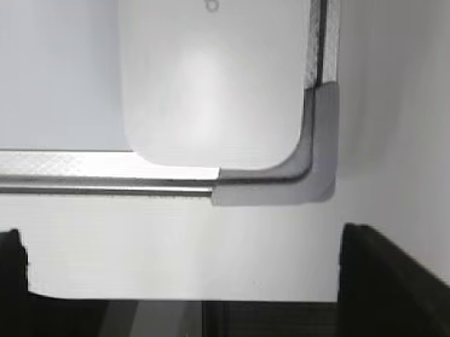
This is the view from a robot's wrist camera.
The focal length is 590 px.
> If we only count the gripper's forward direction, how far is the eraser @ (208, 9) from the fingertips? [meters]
0.111 meters
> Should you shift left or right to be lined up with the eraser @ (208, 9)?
right
